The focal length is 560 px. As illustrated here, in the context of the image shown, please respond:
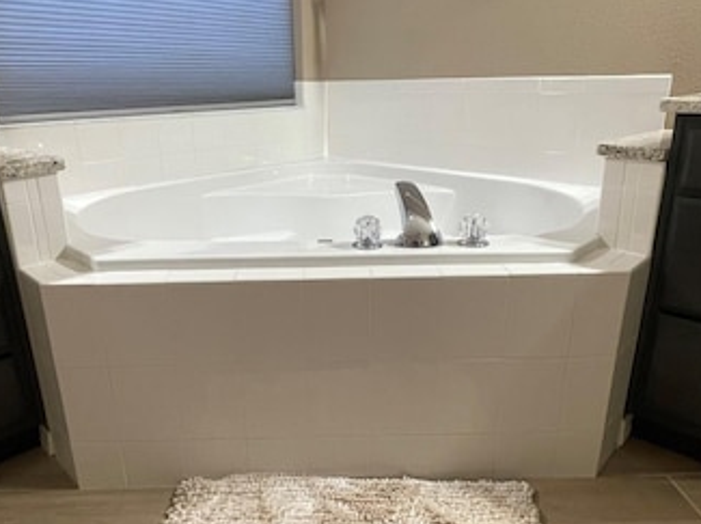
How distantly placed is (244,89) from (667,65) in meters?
1.51

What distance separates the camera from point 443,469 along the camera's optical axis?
4.35 feet

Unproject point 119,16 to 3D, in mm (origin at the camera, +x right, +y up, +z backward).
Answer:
(-810, 857, -1948)

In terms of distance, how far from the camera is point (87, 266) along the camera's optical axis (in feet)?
4.00

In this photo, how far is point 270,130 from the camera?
235 cm

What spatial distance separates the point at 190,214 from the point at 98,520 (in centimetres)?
107

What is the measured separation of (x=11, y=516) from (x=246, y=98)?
1695 millimetres

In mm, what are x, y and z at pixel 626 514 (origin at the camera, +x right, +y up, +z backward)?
(596, -548, -1237)

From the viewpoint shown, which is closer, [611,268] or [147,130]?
[611,268]

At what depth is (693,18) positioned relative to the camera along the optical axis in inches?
64.2

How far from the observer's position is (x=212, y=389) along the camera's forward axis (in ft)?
4.05

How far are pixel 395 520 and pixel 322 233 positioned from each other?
1.09 m

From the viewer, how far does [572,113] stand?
6.12ft

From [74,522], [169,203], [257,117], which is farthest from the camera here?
[257,117]

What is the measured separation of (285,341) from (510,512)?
61 centimetres

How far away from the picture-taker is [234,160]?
2.26 metres

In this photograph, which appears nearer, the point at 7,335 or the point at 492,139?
the point at 7,335

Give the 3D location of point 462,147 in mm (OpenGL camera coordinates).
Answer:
(416, 428, -2134)

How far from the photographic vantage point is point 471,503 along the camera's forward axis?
124 centimetres

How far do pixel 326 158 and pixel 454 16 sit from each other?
773 mm

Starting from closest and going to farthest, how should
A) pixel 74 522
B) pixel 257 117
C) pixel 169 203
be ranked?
1. pixel 74 522
2. pixel 169 203
3. pixel 257 117

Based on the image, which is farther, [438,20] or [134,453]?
[438,20]

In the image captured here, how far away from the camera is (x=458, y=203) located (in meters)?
2.03
